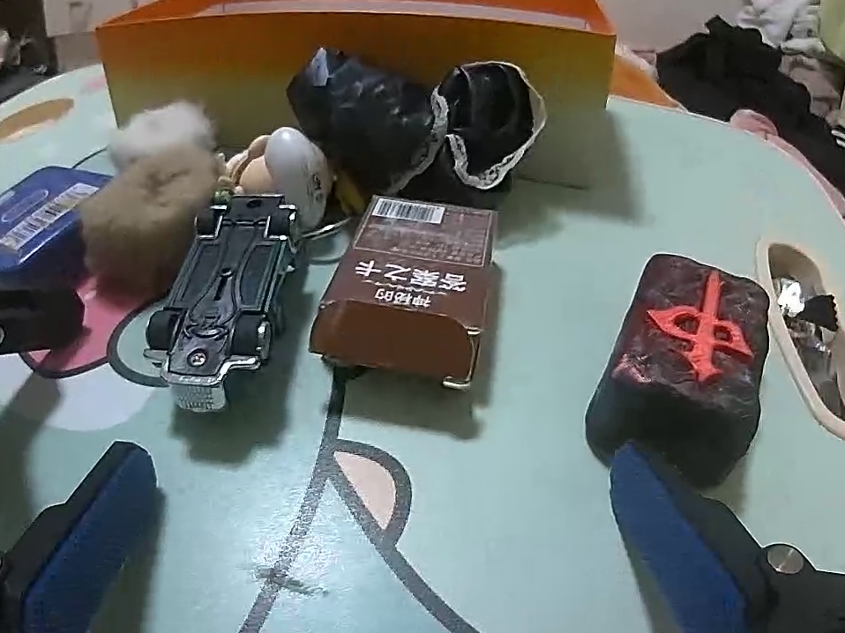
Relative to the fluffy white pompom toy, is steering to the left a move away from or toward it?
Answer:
toward
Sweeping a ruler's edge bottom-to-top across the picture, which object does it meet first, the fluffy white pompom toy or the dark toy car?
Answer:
the dark toy car
